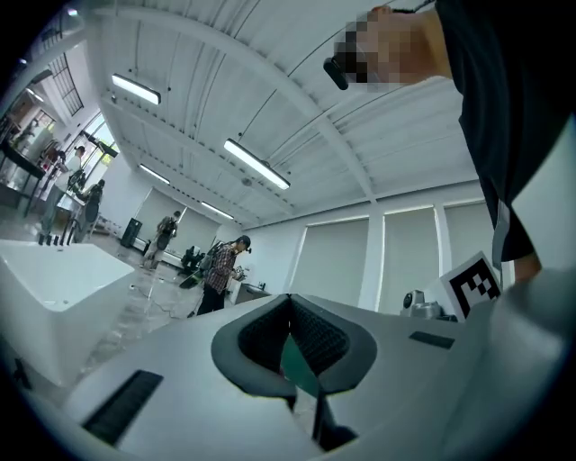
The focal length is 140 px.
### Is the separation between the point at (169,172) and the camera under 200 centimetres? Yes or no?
no

